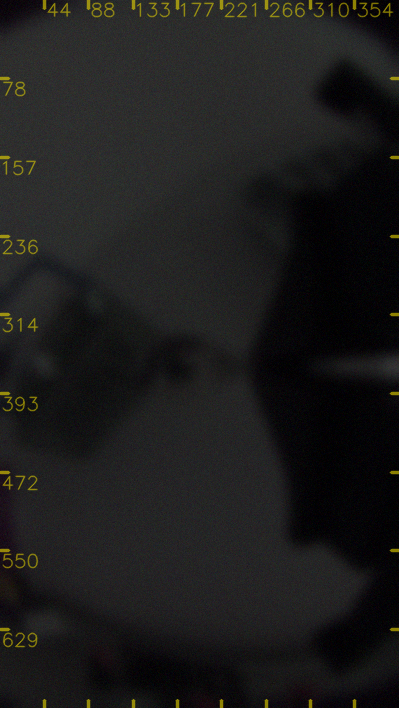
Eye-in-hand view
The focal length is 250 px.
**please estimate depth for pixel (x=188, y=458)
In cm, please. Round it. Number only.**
27

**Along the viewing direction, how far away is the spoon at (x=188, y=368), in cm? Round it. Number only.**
10

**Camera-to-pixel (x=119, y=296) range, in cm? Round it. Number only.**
49

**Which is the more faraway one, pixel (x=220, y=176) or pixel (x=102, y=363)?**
pixel (x=220, y=176)

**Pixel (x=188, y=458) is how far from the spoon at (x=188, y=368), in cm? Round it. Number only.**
20

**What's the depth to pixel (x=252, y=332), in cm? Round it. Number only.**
28

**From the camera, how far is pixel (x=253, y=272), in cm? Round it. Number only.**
32

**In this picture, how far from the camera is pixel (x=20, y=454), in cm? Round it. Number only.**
51

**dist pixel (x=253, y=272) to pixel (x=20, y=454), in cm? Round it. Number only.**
65

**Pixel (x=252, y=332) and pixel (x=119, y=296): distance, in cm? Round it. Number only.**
31

